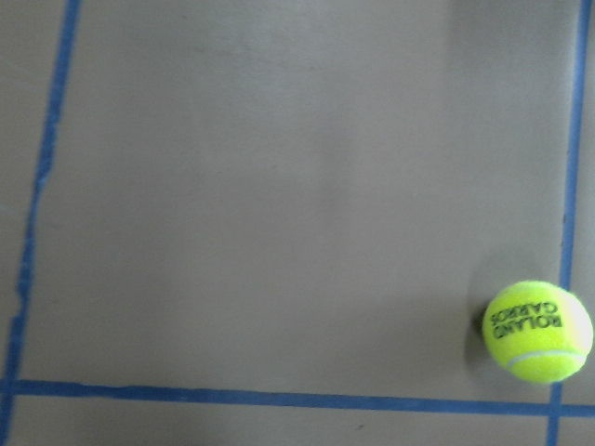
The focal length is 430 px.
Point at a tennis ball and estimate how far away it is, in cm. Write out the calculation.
Pixel: (537, 327)
Edges: (515, 375), (559, 287)
Size in pixels = sqrt((559 - 515)^2 + (375 - 287)^2) = 98 px
Actual size: about 6.7 cm
Distance from the camera = focal length * actual size / size in pixels = 430 * 6.7 / 98 = 29.4 cm
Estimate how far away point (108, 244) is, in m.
0.30
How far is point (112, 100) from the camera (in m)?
0.30
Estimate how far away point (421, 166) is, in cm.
33.2
